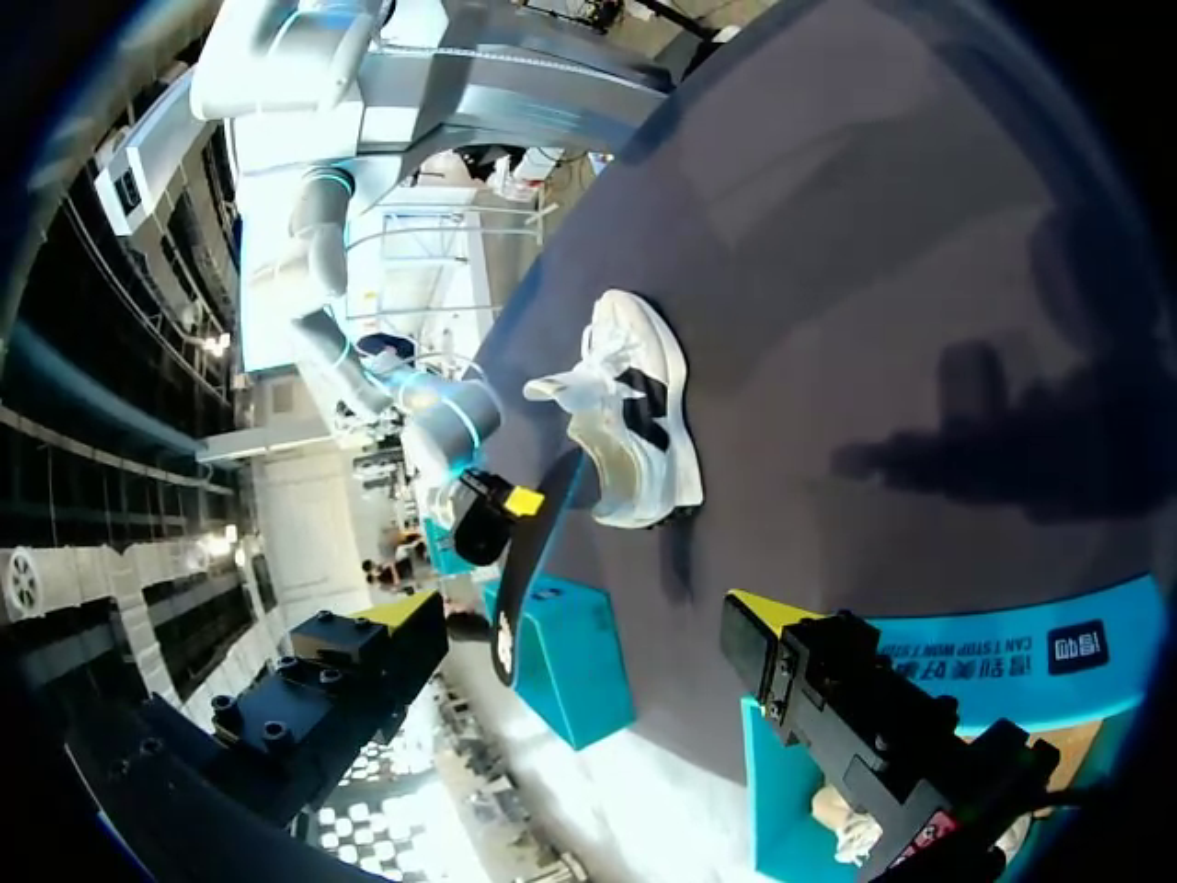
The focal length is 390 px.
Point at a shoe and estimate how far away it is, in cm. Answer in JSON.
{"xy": [628, 381], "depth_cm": 42.4}
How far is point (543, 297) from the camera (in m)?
0.702
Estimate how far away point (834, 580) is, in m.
0.298
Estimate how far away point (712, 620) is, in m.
0.442
